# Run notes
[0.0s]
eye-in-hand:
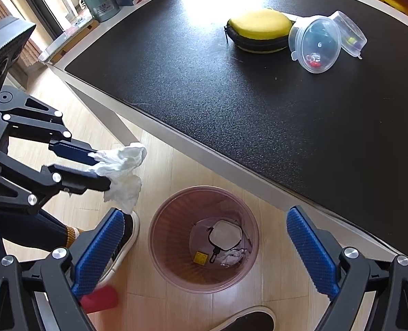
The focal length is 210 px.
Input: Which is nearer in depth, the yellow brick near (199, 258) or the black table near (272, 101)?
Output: The black table
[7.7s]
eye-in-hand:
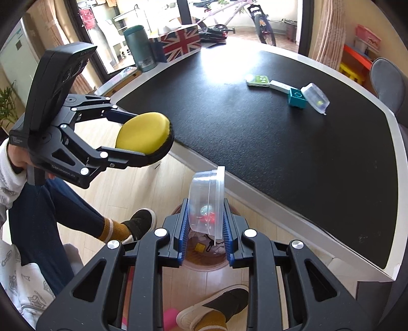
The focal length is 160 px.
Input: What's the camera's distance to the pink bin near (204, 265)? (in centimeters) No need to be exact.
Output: 37cm
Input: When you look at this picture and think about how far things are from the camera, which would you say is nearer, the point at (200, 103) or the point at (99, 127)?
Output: The point at (200, 103)
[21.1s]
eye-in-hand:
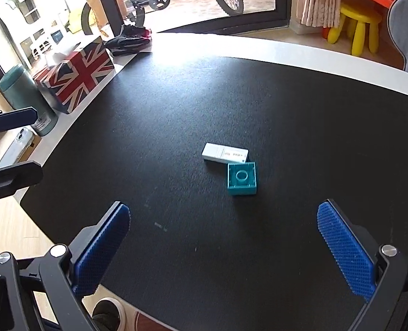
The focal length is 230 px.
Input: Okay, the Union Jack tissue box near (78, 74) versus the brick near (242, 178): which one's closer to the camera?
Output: The brick
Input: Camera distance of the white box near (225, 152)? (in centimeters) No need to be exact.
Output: 28cm
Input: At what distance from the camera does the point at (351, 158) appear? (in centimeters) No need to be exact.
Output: 25cm
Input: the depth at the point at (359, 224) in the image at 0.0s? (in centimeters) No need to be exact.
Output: 12cm
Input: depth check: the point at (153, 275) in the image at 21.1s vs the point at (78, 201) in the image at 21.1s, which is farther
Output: The point at (78, 201) in the image at 21.1s
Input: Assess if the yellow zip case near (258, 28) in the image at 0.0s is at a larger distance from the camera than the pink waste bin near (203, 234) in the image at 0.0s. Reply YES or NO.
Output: NO
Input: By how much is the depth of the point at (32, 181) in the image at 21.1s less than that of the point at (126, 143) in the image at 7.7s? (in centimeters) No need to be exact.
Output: 4cm
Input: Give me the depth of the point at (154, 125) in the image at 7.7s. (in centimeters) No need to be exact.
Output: 17cm
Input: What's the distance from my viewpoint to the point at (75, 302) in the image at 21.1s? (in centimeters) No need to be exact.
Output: 5cm
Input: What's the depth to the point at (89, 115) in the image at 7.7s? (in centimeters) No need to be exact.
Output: 16cm
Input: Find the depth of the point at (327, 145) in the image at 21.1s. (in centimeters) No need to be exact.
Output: 27cm
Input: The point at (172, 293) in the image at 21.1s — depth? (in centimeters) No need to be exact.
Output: 21cm
